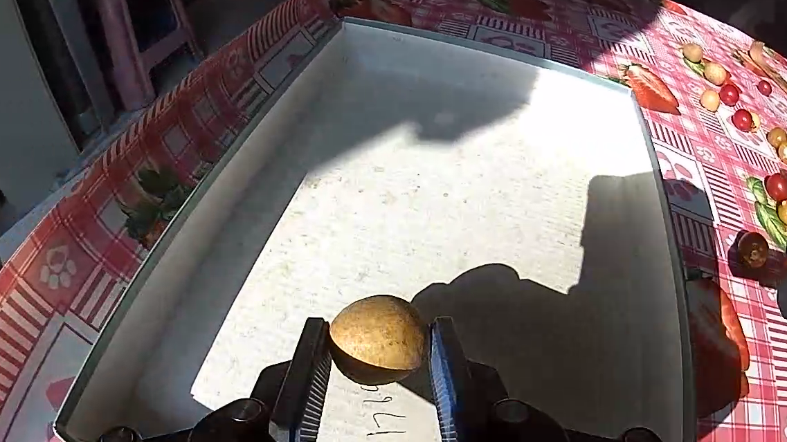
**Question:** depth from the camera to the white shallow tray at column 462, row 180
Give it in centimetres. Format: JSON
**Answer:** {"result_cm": 22}

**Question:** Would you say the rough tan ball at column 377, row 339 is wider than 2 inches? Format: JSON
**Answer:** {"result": false}

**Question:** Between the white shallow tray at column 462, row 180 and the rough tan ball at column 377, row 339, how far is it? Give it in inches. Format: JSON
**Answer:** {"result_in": 5}

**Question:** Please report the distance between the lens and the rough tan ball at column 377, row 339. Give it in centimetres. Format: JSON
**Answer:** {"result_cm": 11}

